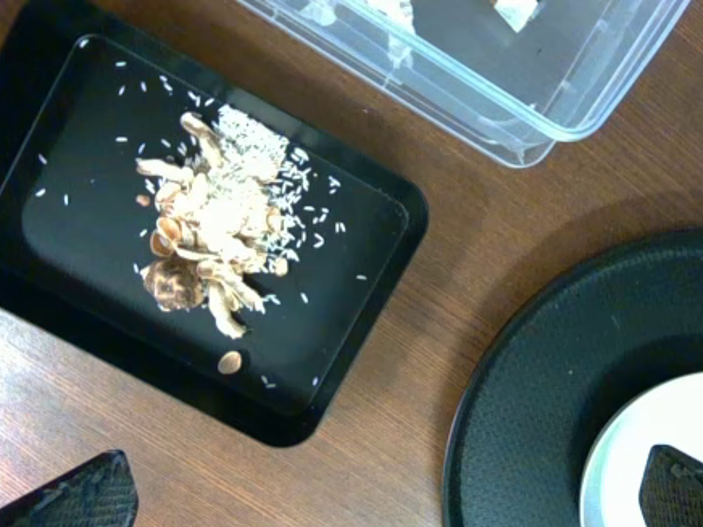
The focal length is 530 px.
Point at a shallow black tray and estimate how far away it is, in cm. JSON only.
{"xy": [39, 252], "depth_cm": 35.4}
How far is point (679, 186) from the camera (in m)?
0.372
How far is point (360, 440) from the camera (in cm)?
37.5
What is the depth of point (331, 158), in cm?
35.5
